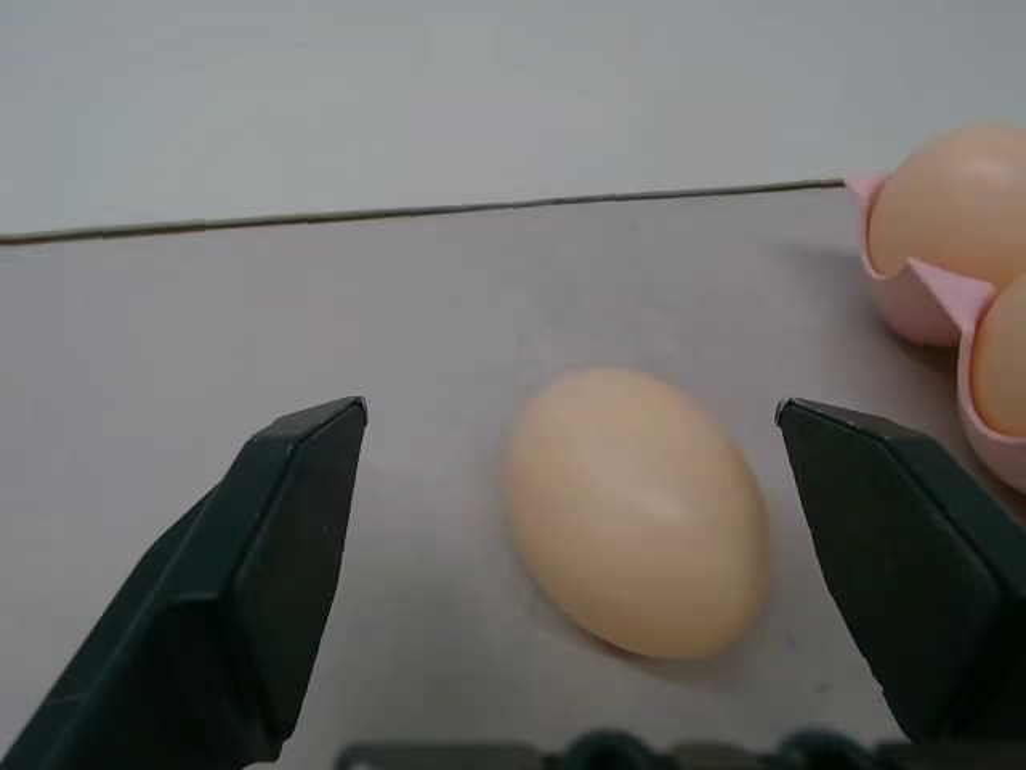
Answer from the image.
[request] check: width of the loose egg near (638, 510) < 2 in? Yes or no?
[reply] Yes.
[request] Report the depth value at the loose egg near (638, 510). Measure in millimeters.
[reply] 88 mm.
